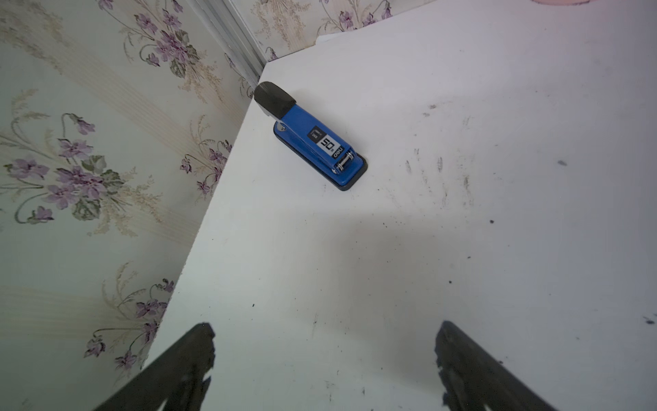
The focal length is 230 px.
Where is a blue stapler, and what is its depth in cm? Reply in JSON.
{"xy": [312, 142], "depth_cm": 21.0}
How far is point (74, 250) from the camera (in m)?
0.239
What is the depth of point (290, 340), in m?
0.182
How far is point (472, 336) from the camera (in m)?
0.137
